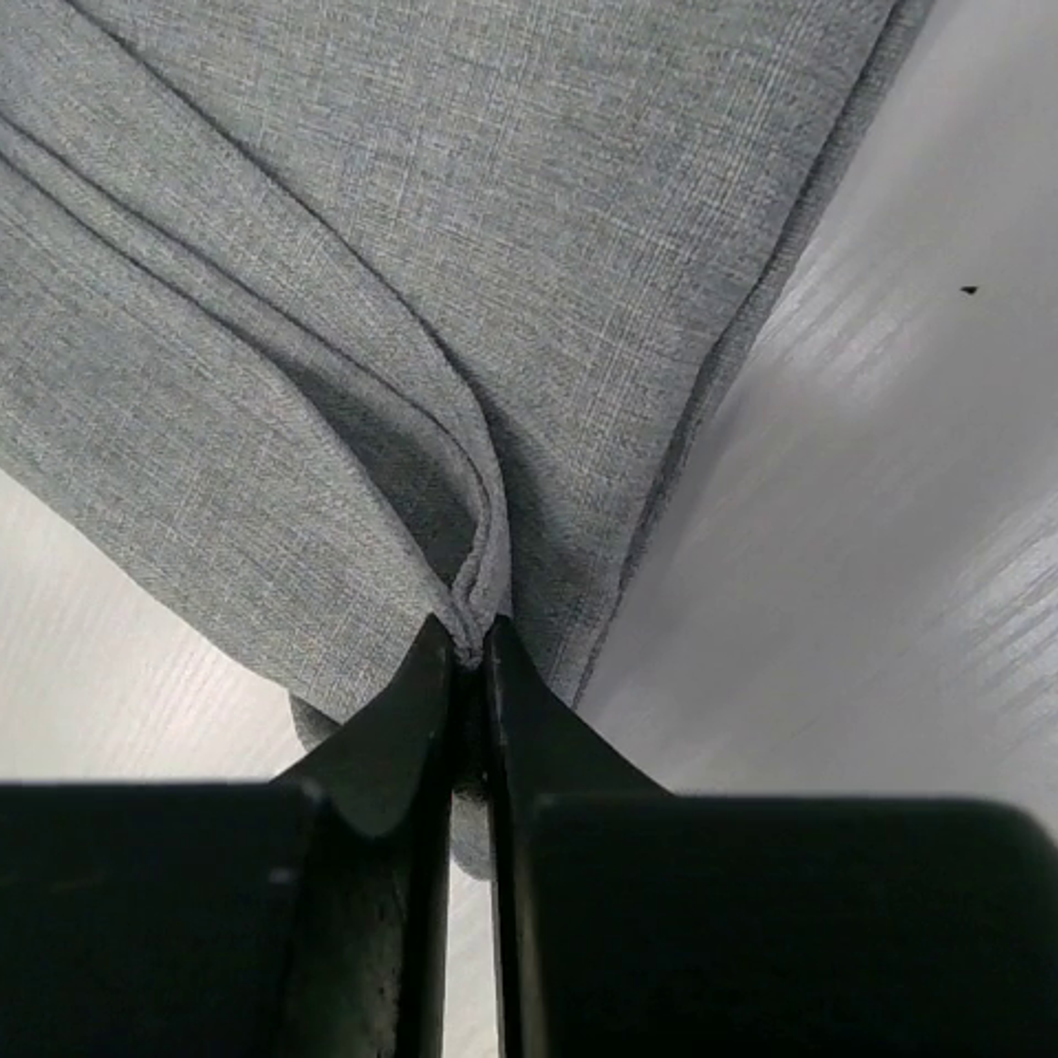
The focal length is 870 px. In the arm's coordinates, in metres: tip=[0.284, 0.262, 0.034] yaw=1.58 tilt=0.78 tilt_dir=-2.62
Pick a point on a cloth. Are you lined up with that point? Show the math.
Cloth: at (355, 307)
Where the gripper would land, going straight down: (499, 611)
Gap right in the image ≈ -0.029 m
Gap up in the image ≈ 0.055 m
Image right, in the arm's axes = (cos(yaw), sin(yaw)) = (cos(1.58), sin(1.58)) = (-0.009, 1.000)
Image up, in the arm's axes = (-sin(yaw), cos(yaw)) = (-1.000, -0.009)
Move = gap right × image right + gap up × image up = -0.029 × (-0.009, 1.000) + 0.055 × (-1.000, -0.009) = (-0.055, -0.029) m
Target = tip + move = (0.284, 0.262) + (-0.055, -0.029) = (0.229, 0.233) m
Length of the move = √((-0.055)² + (-0.029)²) = 0.062 m
Lined up (within 0.02 m)? 0.062 ≥ 0.02, so no
